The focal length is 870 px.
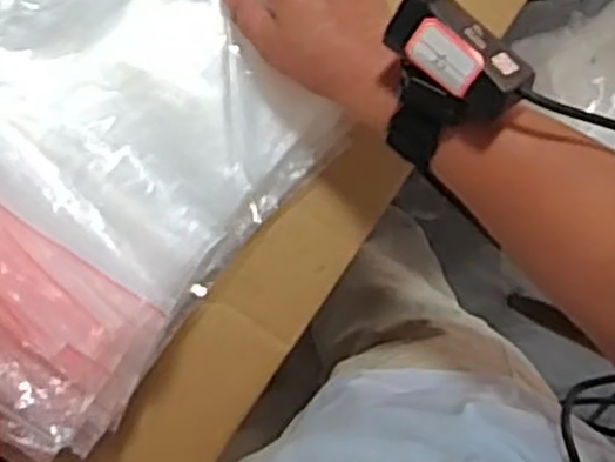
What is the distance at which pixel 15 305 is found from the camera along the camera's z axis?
0.447 metres

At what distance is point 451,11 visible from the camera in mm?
404

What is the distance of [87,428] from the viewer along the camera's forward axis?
483mm

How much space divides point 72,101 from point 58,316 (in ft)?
0.422

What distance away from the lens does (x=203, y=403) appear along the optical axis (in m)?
0.543

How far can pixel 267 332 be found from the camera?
0.550m

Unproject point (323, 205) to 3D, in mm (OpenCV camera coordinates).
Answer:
(10, -17, 545)

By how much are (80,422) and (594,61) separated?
2.123ft

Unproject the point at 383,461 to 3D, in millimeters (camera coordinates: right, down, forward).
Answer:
(38, 113, 435)

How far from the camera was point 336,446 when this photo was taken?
45.3cm

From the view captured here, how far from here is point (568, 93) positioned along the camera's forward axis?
0.877 metres

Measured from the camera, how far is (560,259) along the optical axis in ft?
1.304

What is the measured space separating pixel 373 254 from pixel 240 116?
358mm

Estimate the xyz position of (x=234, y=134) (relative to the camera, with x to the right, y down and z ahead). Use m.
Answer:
(-0.043, -0.058, 0.516)

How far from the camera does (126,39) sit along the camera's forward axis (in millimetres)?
507
